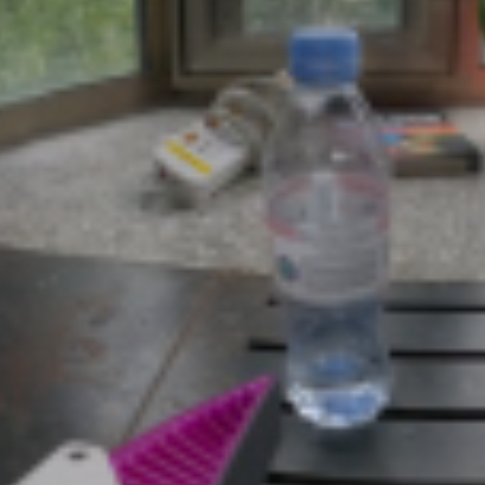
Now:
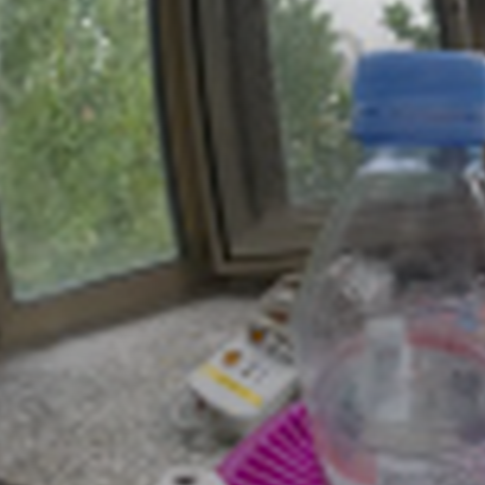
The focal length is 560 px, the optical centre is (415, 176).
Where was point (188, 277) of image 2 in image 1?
[147, 88]
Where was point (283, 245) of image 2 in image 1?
[235, 65]
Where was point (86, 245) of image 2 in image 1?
[59, 57]
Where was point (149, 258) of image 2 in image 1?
[113, 71]
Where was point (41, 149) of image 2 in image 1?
out of view
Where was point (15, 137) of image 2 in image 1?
out of view
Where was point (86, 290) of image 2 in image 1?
[55, 97]
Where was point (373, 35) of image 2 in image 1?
out of view
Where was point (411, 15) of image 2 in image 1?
out of view
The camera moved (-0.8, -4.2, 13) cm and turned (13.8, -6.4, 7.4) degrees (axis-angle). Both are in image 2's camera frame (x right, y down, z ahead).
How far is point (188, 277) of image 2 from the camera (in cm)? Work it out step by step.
Same point in image 1: (147, 88)
Lens distortion: too large to triangulate
Estimated depth ≈ 102.1 cm
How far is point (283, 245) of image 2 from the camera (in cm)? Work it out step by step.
Same point in image 1: (235, 65)
Lens distortion: too large to triangulate
Estimated depth ≈ 98.4 cm
